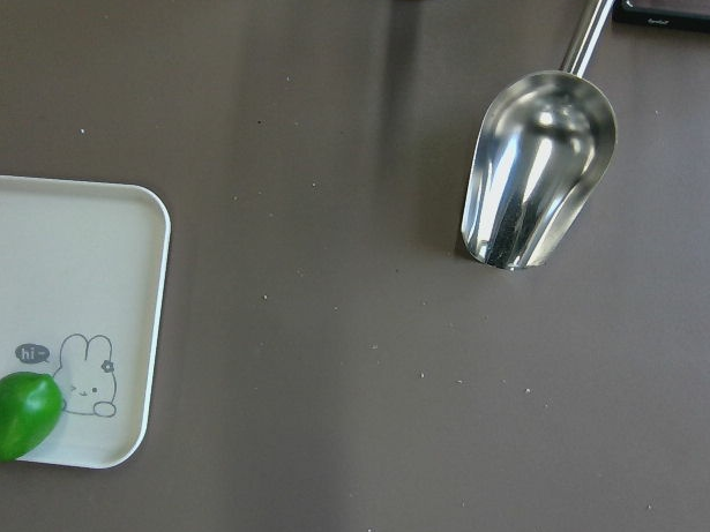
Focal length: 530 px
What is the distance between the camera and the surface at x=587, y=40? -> around 0.384 meters
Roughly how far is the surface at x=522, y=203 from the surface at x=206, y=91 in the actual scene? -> around 0.273 meters
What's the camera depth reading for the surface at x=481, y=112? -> around 0.437 meters
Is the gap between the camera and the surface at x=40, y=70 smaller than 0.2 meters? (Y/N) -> N
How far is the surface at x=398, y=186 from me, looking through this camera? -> around 0.432 meters
